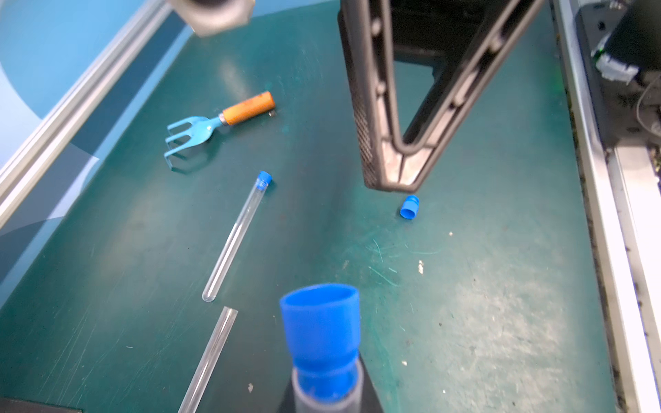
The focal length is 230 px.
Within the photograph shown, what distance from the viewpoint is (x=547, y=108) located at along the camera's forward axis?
0.248m

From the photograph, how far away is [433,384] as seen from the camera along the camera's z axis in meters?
0.177

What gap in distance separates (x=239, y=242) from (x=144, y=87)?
43.1 cm

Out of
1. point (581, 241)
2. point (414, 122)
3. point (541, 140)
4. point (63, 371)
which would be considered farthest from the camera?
point (63, 371)

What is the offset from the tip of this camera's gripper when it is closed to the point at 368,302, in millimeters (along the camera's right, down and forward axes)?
(39, 16, 117)

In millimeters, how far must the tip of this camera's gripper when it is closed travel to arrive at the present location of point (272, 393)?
145

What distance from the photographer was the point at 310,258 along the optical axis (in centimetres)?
24.4

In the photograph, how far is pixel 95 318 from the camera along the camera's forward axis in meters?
0.282

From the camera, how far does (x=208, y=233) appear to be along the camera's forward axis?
0.954 feet

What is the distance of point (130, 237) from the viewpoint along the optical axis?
323 mm

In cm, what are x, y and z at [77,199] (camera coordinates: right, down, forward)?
(-42.3, -4.2, 39.3)

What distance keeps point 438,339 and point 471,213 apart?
114 mm

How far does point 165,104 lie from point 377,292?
508 millimetres

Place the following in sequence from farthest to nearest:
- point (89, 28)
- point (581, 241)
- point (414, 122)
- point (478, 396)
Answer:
point (89, 28)
point (581, 241)
point (478, 396)
point (414, 122)

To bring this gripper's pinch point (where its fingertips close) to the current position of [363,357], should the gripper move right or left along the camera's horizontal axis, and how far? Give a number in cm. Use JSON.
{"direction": "right", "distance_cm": 3.2}

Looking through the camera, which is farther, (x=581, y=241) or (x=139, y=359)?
(x=139, y=359)

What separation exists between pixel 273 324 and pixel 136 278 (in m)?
0.200

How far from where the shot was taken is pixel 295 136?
32.4 centimetres

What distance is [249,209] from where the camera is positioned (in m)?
0.291

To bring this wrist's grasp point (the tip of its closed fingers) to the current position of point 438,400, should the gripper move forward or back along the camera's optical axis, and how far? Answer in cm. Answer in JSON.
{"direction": "forward", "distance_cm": 7.8}

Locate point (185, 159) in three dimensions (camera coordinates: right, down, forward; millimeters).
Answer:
(-221, -96, 364)

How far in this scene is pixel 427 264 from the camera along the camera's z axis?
213mm

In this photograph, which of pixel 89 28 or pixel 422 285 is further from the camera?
pixel 89 28

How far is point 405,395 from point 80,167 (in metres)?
0.578

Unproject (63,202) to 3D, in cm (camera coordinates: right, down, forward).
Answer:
(-44.1, -3.8, 38.8)

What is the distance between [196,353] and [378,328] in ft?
0.597

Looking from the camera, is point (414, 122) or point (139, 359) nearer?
point (414, 122)
